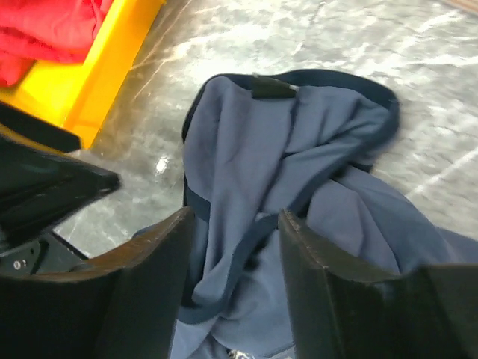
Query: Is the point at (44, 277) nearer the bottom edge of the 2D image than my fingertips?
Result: Yes
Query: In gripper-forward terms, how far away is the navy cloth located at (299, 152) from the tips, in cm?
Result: 8.3 cm
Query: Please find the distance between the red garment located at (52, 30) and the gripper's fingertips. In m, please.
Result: 0.302 m
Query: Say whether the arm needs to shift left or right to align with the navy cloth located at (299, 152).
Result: Right
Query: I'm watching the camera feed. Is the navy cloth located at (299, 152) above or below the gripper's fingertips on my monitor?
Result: Above
